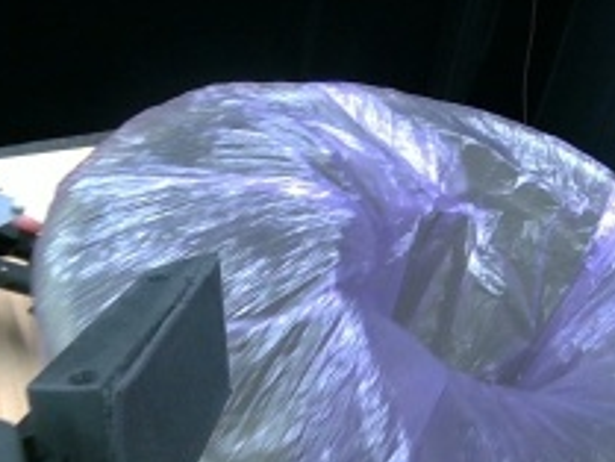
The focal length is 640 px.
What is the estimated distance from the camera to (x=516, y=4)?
1490 millimetres

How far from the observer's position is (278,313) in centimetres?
16.4

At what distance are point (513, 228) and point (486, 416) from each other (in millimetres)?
107

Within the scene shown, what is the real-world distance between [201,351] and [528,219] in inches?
7.34

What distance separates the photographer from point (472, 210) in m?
0.25

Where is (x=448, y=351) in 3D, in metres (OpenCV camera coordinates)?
(0.058, 0.049, 0.257)

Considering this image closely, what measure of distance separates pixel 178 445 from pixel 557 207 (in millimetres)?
202

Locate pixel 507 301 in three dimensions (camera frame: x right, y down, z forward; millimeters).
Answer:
(80, 28, 247)

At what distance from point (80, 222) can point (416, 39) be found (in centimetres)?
152.8

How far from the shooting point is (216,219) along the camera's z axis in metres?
0.18

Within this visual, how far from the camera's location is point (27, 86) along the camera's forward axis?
1370 millimetres

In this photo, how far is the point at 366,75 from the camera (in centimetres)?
162.3

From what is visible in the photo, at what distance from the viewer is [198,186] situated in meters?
0.19

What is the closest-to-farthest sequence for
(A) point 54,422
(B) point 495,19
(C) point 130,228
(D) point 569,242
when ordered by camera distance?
(A) point 54,422
(C) point 130,228
(D) point 569,242
(B) point 495,19

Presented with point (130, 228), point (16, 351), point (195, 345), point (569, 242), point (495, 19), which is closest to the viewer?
point (195, 345)

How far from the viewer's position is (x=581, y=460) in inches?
5.88

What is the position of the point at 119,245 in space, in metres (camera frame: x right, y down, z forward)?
(-0.049, 0.004, 0.178)

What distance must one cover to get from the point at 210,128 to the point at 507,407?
0.421 feet

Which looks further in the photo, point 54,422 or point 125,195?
point 125,195

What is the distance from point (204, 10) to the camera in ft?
4.56

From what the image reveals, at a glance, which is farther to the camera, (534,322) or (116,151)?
(534,322)

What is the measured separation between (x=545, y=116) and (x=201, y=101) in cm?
156.2

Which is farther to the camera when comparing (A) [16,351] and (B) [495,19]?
(B) [495,19]
